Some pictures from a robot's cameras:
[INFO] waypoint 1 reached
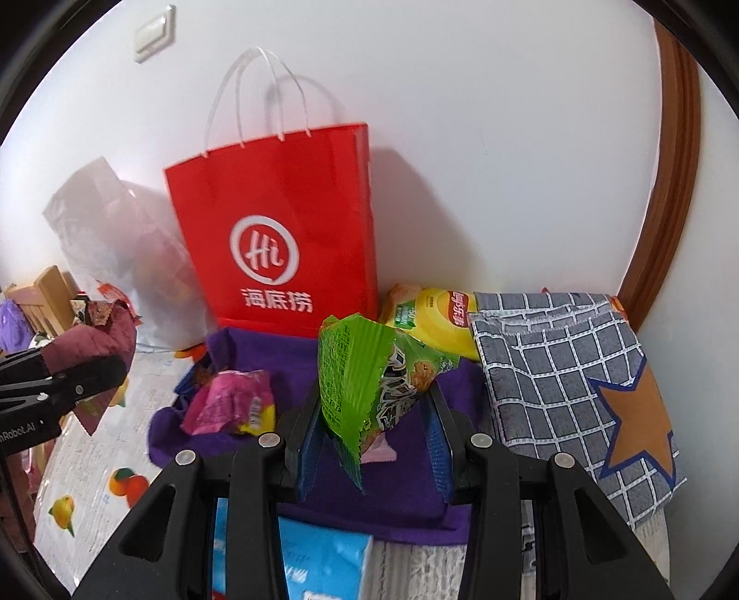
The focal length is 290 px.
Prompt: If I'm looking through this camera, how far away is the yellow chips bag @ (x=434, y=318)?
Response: approx. 14.1 inches

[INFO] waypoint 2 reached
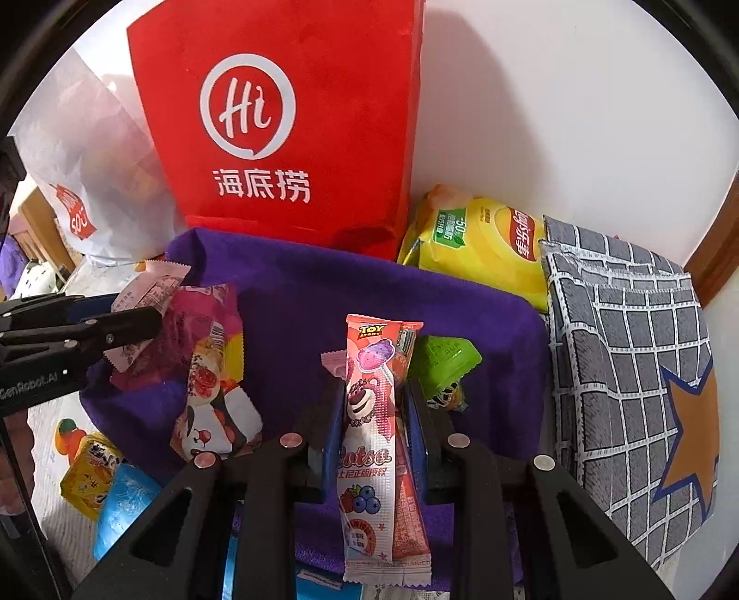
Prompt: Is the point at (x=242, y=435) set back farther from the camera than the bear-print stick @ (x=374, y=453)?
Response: yes

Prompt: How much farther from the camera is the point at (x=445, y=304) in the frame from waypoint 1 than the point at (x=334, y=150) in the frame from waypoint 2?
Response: 8.5 inches

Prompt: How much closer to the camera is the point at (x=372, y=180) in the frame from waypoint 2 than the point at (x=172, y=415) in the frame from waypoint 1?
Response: 3.1 inches

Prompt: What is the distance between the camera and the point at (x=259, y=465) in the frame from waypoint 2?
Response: approx. 2.5 inches

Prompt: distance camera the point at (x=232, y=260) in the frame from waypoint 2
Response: approx. 9.6 inches

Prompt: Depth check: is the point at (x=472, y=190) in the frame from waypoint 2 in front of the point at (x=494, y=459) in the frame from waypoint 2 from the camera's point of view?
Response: no

